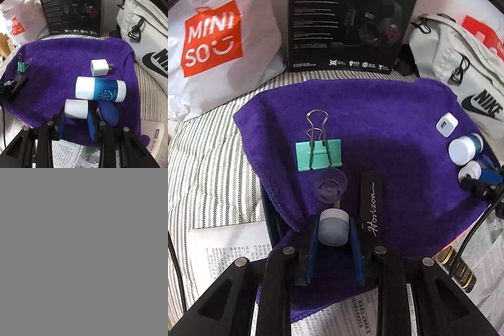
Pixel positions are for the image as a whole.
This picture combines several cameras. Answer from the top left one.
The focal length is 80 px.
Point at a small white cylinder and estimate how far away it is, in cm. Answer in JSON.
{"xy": [76, 111], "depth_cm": 10.4}
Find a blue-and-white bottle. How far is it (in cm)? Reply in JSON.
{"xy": [100, 91], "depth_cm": 10.5}
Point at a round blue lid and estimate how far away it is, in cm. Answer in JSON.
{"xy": [108, 114], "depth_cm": 8.6}
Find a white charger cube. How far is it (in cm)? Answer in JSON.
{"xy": [99, 69], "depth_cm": 13.3}
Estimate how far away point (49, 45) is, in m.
0.20
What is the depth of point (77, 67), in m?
0.17
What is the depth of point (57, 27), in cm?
23.9
